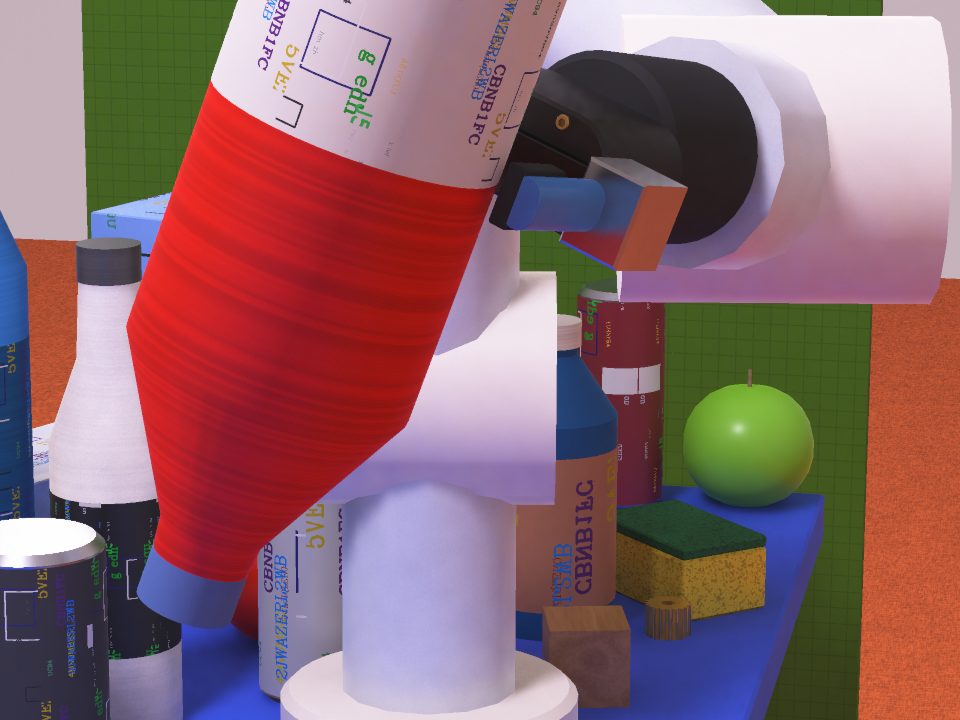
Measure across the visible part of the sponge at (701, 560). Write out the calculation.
Real span: about 8.2 cm
Edges: (616, 559), (765, 562)
Span in pixels = sqrt((765 - 616)^2 + (562 - 559)^2) = 149 px
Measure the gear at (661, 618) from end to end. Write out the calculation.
Real span: about 2.4 cm
Edges: (644, 618), (690, 618)
Span in pixels = 690 - 644 = 46 px
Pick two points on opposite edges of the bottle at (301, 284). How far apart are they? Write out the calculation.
Real span: about 8.6 cm
Edges: (158, 231), (439, 336)
Span in pixels = sqrt((439 - 158)^2 + (336 - 231)^2) = 300 px
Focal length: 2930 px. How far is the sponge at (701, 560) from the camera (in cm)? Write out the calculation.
Depth = focal length * real span / span in pixels = 2930 * 8.2 / 149 = 161.2 cm
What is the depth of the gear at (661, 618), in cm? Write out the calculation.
Depth = focal length * real span / span in pixels = 2930 * 2.4 / 46 = 152.9 cm
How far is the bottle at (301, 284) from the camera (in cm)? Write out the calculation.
Depth = focal length * real span / span in pixels = 2930 * 8.6 / 300 = 84.0 cm
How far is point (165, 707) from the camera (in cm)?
138.0
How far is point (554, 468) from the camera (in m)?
1.274
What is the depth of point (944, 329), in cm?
550.4
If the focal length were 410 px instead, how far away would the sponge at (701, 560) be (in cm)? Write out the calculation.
Depth = focal length * real span / span in pixels = 410 * 8.2 / 149 = 22.6 cm
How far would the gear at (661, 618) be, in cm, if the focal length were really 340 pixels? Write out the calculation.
Depth = focal length * real span / span in pixels = 340 * 2.4 / 46 = 17.7 cm
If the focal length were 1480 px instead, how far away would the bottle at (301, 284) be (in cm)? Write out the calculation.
Depth = focal length * real span / span in pixels = 1480 * 8.6 / 300 = 42.4 cm
